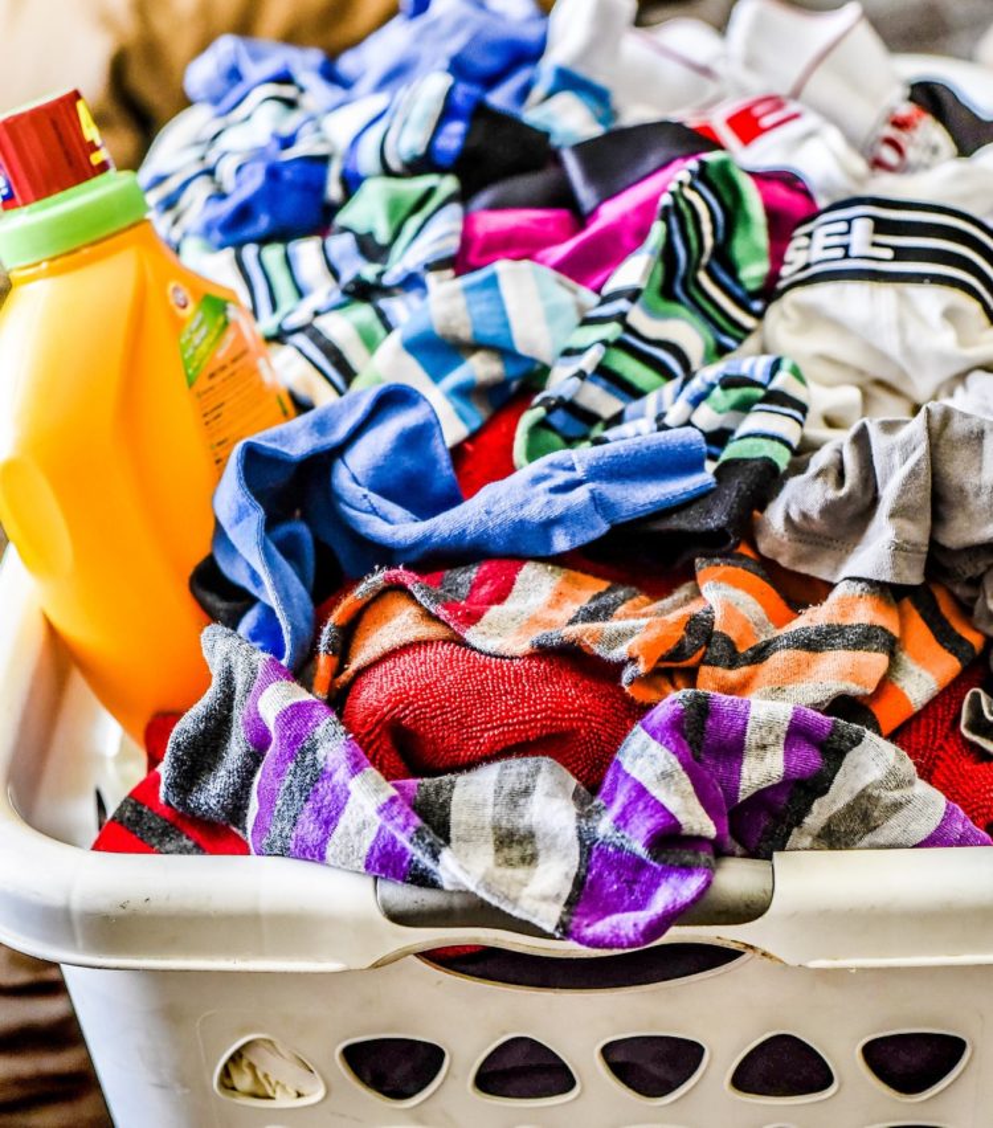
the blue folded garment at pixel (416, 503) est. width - 8.4 centimeters
